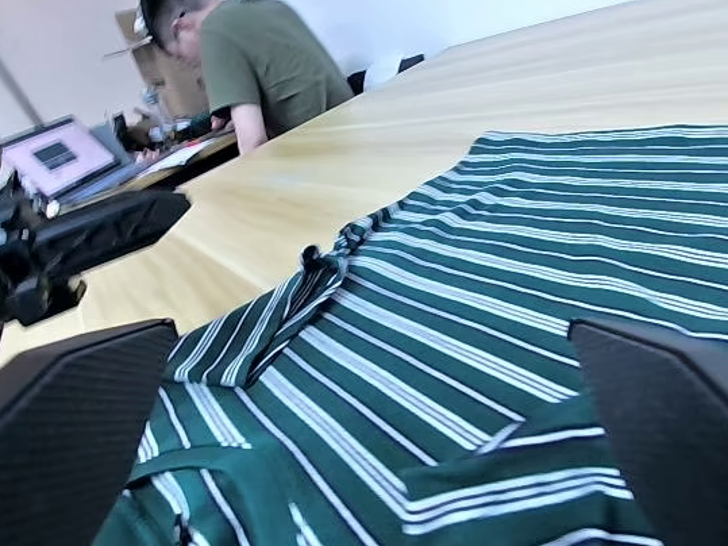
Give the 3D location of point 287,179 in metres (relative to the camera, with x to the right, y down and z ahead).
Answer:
(-0.109, -0.132, 0.589)

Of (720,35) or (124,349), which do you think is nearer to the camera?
(124,349)

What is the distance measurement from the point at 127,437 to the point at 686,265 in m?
0.230

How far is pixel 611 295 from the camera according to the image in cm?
19.4

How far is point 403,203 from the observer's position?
0.360 m

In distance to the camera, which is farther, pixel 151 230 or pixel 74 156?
pixel 74 156

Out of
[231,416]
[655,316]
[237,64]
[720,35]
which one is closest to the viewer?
[655,316]

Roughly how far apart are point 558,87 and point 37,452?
543 mm

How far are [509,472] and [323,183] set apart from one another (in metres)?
0.422

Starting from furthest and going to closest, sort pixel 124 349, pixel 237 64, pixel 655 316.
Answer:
pixel 237 64, pixel 655 316, pixel 124 349

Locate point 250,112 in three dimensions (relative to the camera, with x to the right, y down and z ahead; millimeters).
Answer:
(-285, -402, 1060)

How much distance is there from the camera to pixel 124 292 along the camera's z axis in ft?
1.490

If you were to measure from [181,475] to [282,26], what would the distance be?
112.9 centimetres

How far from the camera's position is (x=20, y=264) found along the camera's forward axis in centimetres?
19.9

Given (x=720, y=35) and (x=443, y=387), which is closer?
(x=443, y=387)

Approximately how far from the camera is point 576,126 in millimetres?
366

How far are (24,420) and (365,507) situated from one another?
131 millimetres

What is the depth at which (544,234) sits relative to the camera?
0.254 metres

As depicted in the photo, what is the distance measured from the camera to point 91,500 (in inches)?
2.54

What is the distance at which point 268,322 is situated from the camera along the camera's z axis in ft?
0.896

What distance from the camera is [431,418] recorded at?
17.6 centimetres

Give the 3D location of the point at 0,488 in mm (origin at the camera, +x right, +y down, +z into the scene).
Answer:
(-45, 27, 51)
